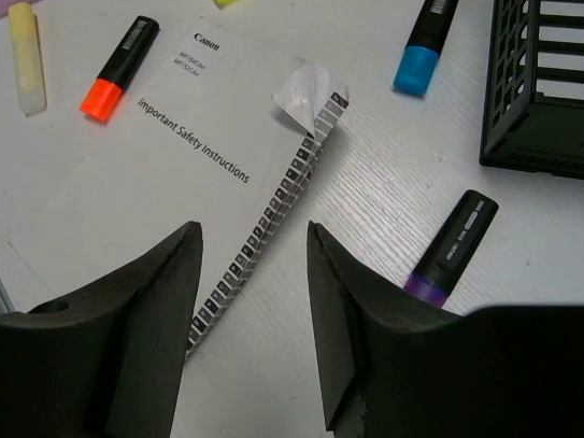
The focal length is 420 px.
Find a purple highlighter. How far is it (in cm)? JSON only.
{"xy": [432, 281], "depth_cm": 27.6}
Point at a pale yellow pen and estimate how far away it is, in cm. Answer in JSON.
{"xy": [20, 15], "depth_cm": 40.8}
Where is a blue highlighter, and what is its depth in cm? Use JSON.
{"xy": [429, 33], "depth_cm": 32.9}
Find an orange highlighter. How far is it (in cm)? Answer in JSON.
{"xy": [118, 71], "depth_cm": 37.0}
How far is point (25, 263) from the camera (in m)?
0.347
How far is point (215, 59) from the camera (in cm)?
36.2
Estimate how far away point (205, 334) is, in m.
0.302
